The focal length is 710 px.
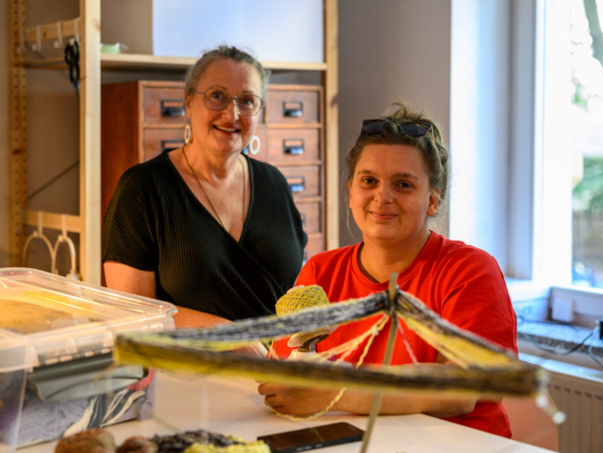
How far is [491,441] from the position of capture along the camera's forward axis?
1.07 m

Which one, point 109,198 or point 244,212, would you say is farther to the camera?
point 109,198

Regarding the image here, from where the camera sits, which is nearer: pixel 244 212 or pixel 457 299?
pixel 457 299

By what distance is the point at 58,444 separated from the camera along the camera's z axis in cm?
90

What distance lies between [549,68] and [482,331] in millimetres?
1777

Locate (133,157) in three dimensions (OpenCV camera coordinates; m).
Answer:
(-0.61, -0.25, 2.57)

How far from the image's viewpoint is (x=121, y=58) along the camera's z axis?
7.92 feet

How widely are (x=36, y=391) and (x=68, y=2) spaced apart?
7.65 feet

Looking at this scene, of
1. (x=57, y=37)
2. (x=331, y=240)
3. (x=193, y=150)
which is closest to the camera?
(x=193, y=150)

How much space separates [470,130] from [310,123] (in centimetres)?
64

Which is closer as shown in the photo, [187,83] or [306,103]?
[187,83]

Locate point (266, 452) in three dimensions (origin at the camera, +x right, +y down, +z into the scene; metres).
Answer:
(-0.04, 0.28, 0.89)

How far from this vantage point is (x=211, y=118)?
6.39 ft

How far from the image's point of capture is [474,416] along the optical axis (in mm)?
1260

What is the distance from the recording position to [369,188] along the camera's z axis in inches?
59.8

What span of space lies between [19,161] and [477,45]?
6.02 feet

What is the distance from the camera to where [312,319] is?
600 mm

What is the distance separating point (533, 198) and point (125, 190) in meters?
1.63

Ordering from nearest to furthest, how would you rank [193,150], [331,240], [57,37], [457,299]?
1. [457,299]
2. [193,150]
3. [57,37]
4. [331,240]

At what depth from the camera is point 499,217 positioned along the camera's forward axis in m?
2.84

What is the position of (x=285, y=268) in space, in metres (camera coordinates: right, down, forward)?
(-0.05, 0.12, 2.04)

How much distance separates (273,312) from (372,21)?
157cm

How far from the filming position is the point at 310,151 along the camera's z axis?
115 inches
